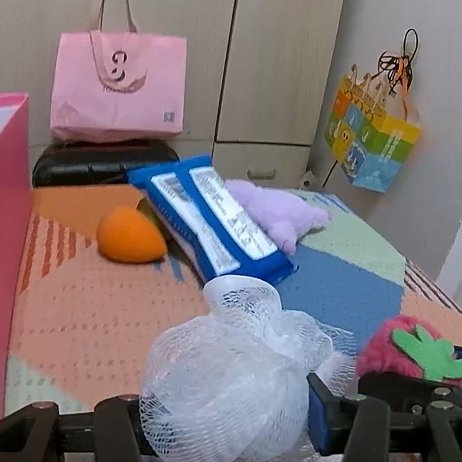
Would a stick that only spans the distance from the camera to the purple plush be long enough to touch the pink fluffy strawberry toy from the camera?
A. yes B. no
A
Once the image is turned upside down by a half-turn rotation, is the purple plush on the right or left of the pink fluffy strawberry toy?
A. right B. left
A
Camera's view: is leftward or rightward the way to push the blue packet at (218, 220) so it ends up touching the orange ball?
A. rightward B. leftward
B
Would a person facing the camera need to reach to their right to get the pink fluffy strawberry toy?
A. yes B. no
B
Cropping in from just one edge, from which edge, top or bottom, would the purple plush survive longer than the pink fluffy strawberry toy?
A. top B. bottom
B
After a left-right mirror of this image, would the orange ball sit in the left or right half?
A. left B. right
B
